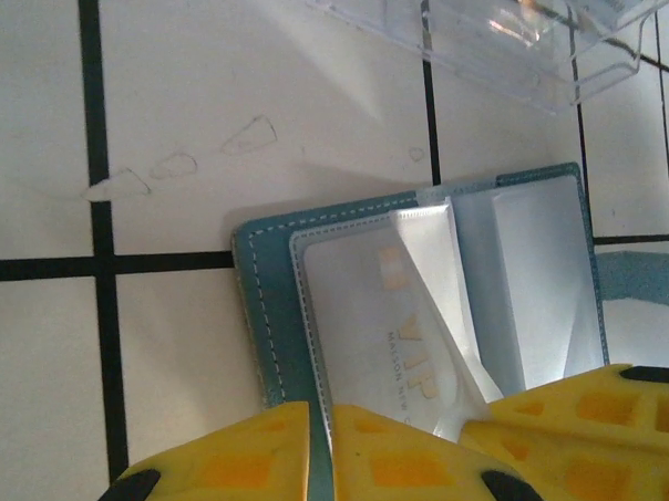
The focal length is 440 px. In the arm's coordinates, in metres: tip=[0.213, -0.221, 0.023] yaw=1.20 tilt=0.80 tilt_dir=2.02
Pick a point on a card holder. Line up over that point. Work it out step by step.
Card holder: at (261, 330)
Where the gripper would land: (281, 410)
Gap right in the picture ≈ -0.008 m
Gap up in the picture ≈ 0.020 m
Picture right, in the arm's axes = (cos(yaw), sin(yaw)) = (cos(1.20), sin(1.20)) = (0.362, 0.932)
Picture up, in the arm's axes = (-sin(yaw), cos(yaw)) = (-0.932, 0.362)
Move = gap right * picture right + gap up * picture up = -0.008 * (0.362, 0.932) + 0.020 * (-0.932, 0.362) = (-0.022, 0.000) m
New position = tip + move = (0.213, -0.221) + (-0.022, 0.000) = (0.191, -0.221) m
Distance to move = sqrt((-0.022)^2 + 0.000^2) = 0.022 m
Lined up to begin with (within 0.02 m)? 0.022 >= 0.02, so no
